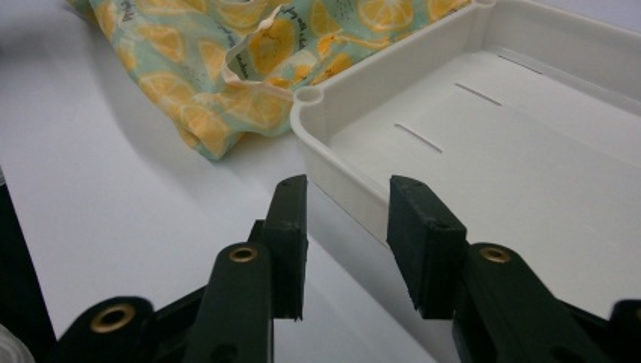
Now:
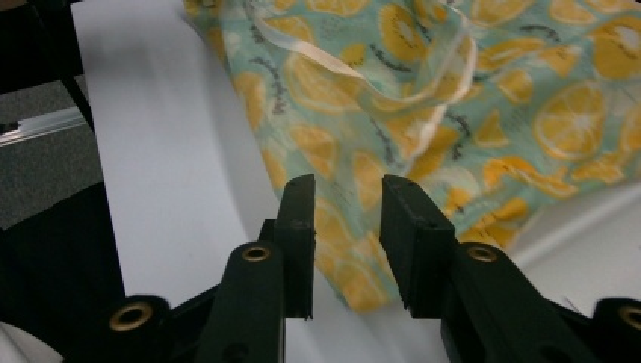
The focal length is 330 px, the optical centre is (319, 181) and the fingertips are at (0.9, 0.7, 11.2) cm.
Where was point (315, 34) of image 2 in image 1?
out of view
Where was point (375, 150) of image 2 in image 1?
[218, 39]
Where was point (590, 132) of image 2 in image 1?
[399, 6]
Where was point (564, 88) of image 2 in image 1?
out of view
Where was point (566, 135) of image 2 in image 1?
[382, 12]
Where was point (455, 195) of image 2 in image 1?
[300, 71]
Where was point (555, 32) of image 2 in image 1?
out of view
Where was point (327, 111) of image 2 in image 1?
[170, 13]
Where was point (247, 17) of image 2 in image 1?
out of view
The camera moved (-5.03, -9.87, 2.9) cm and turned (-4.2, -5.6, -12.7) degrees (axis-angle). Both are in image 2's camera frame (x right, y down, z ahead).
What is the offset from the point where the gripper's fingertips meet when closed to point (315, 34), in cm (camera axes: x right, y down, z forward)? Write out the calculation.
In image 1: out of view, so can't triangulate
Depth ≈ 23.8 cm
Right of the camera = (x - centre x) * depth / focal length = (315 - 319) * 23.8 / 330 = -0.3 cm
Down from the camera = (y - centre y) * depth / focal length = (34 - 181) * 23.8 / 330 = -10.6 cm
From the fingertips = (right, down, depth) - fingertips = (-0.3, -10.6, 23.8) - (0.9, 0.7, 11.2) = (-1.2, -11.3, 12.6) cm
Between the fingers? no
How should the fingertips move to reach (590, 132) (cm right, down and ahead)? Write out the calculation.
In image 1: (399, 6)
Lens distortion: small
Without the rotation = (399, 6) rotated by (4.2, 5.6, 12.7) degrees = (481, -5)
Disparity in y = -5 - 132 = -137 px
Pixels from centre = -5 - 181 = -186 px
Depth = (focal length * move down - pixels from centre * move ahead) / disparity = (330 * (-9.87) - (-186) * 2.9) / (-137) = (-3257.1 - (-539.4)) / (-137) = -2717.7 / (-137) = 19.8 cm
Right of the camera ≈ 16.4 cm
Down from the camera ≈ -3.0 cm
From the fingertips = (right, down, depth) - fingertips = (16.4, -3.0, 19.8) - (0.9, 0.7, 11.2) = (15.5, -3.7, 8.6) cm
Between the fingers? no
